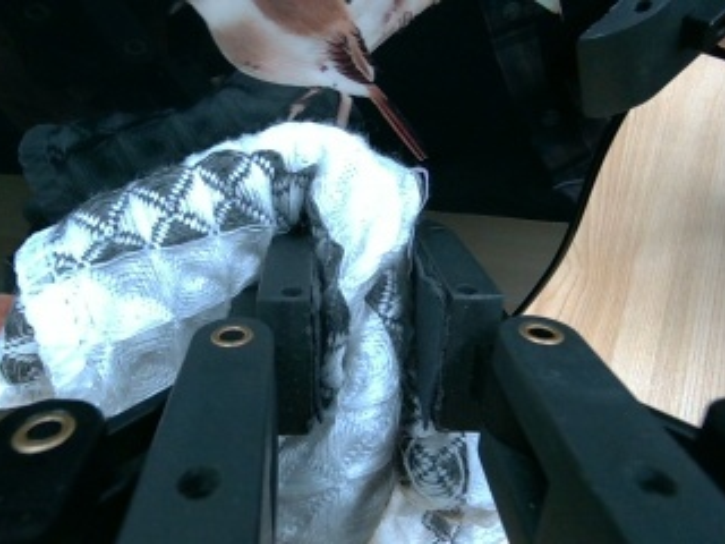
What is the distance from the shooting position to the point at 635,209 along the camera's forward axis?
11.23 inches

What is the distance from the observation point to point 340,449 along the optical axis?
79 millimetres

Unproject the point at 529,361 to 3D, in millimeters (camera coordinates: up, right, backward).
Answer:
(-12, 22, -69)

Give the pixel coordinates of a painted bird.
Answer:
(297,28)

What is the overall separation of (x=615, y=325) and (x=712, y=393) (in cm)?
4.8

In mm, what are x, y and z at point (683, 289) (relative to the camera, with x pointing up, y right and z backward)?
(-9, 161, -260)

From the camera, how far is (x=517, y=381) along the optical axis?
0.067 m

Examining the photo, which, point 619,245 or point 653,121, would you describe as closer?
point 619,245

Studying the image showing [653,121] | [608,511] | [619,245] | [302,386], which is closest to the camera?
[608,511]

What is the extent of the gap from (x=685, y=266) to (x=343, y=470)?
10.07 inches

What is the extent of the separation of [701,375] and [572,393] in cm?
21.6

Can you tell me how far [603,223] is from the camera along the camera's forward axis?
277 mm

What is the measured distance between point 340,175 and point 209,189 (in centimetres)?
2.2

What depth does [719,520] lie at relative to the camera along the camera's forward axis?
47 millimetres

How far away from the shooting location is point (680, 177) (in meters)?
0.303

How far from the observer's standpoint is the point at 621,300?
252 mm

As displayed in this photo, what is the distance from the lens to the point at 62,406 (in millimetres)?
58

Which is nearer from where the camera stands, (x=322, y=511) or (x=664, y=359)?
(x=322, y=511)
